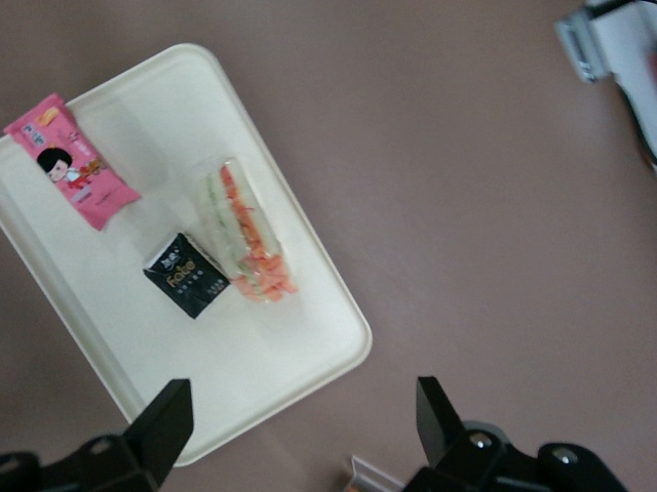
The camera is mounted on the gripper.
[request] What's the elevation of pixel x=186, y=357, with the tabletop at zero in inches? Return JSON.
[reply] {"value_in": 0.0}
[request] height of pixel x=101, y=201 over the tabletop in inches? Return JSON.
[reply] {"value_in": 1.2}
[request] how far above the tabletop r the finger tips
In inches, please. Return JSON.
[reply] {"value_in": 10.7}
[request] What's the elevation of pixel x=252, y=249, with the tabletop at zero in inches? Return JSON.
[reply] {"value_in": 1.3}
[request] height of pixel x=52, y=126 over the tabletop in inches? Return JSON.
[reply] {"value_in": 1.7}
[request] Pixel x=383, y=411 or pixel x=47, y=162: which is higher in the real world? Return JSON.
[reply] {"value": "pixel x=47, y=162"}
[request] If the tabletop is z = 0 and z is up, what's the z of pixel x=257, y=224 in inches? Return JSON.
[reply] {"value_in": 1.2}
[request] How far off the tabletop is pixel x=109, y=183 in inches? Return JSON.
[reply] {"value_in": 1.4}
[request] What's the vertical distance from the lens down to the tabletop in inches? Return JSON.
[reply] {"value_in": 16.7}
